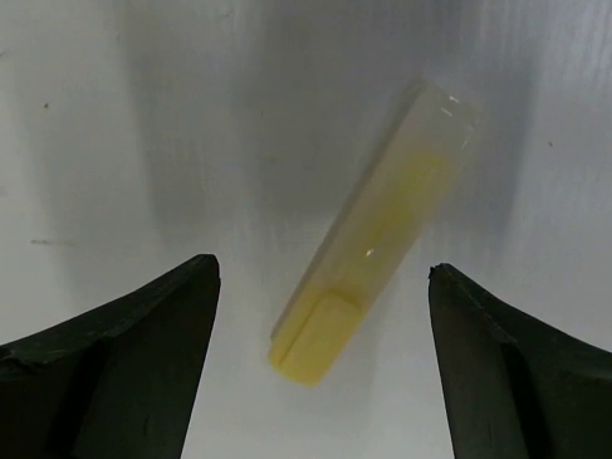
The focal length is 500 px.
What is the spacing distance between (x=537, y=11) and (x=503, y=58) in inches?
0.61

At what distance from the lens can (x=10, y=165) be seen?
6.82 inches

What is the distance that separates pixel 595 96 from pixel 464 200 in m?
0.05

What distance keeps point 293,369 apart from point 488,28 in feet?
0.43

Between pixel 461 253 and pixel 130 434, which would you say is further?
pixel 461 253

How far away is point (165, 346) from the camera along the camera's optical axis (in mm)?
109

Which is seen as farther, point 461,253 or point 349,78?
point 461,253

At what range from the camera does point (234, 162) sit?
165 mm

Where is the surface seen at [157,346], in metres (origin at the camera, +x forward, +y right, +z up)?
(0.105, -0.031, -0.024)

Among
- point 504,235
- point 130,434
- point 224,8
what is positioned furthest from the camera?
point 504,235

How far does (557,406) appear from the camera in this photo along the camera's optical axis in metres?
0.06

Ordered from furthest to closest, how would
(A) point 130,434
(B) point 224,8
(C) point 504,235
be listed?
1. (C) point 504,235
2. (B) point 224,8
3. (A) point 130,434

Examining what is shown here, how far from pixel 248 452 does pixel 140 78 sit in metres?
0.17

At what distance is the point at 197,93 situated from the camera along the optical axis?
0.512ft

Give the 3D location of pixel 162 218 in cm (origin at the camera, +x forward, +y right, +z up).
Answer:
(17.7, -5.0, 0.4)

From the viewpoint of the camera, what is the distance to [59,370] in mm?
71

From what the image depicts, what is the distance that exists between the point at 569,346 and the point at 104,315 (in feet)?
0.29

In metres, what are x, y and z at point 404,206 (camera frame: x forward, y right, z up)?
(0.162, 0.033, 0.008)

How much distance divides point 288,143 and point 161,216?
5.3 centimetres

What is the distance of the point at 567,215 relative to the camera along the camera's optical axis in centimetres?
16.3

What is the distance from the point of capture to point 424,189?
0.16 m

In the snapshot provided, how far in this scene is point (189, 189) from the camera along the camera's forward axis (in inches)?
6.74

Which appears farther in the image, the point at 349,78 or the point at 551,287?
the point at 551,287
